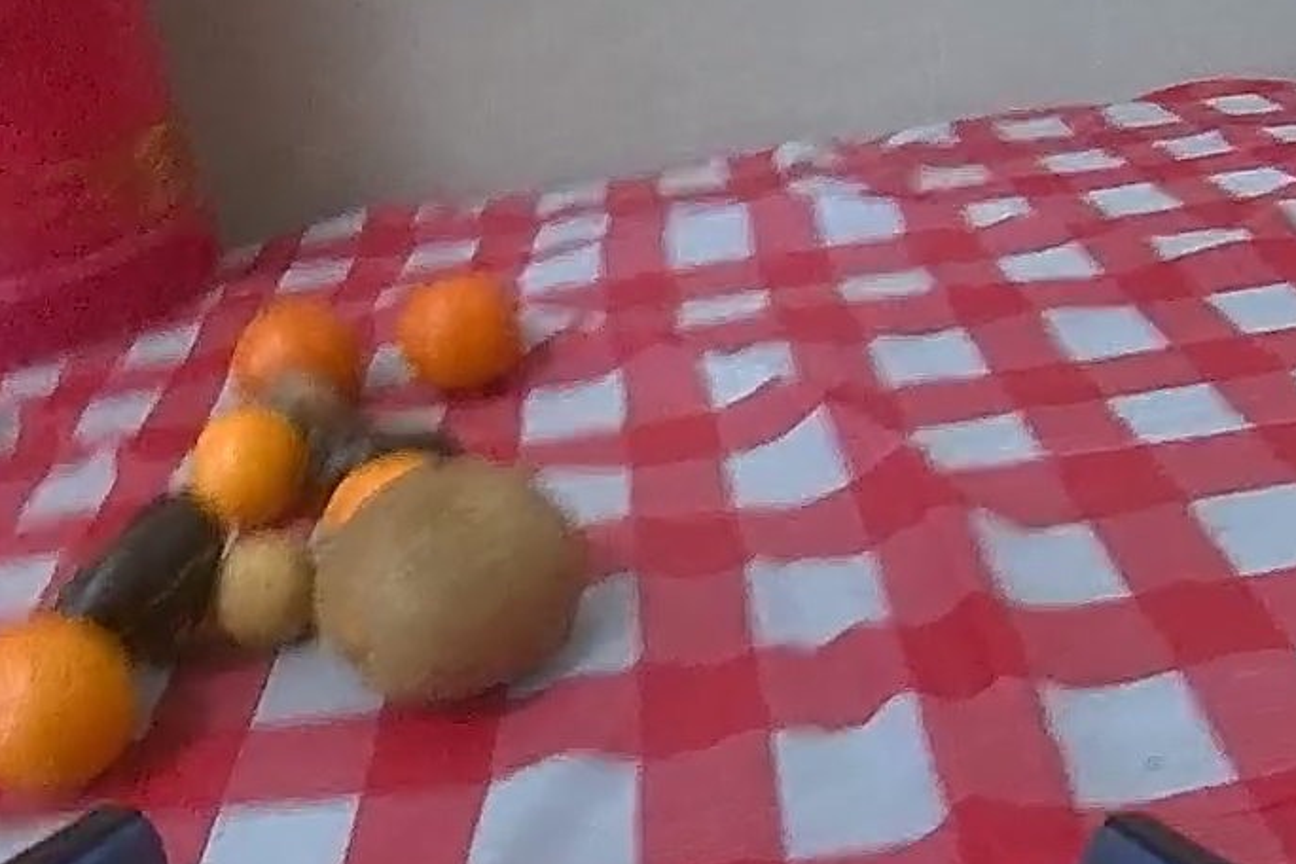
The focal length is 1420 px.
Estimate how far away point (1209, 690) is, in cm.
25.0
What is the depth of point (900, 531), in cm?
31.9
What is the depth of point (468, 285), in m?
0.437
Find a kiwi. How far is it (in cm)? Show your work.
Location: (450, 584)
Edges: (352, 668), (550, 502)
Apparent span = sqrt((550 - 352)^2 + (668 - 502)^2) = 258 px
Actual span: about 5.3 cm
Depth = focal length * actual span / apparent span = 1420 * 5.3 / 258 = 29.2 cm
